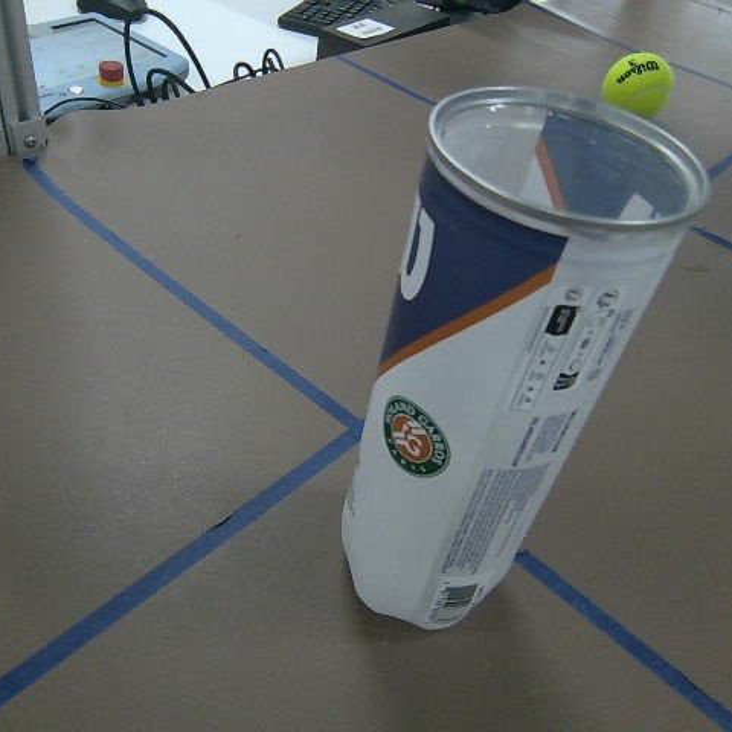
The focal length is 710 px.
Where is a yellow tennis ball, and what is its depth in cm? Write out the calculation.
Pixel: (638, 84)
Opposite edges: (610, 69), (670, 94)
Apparent size = sqrt((670 - 610)^2 + (94 - 69)^2) = 65 px
Actual size ≈ 6.6 cm
Depth = focal length * actual size / apparent size = 710 * 6.6 / 65 = 72.1 cm
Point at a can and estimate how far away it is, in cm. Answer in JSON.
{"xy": [516, 380], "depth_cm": 19.7}
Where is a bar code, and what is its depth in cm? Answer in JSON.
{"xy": [452, 606], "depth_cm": 28.7}
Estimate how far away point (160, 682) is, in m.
0.282
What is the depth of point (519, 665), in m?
0.304
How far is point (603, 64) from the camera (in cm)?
88.5
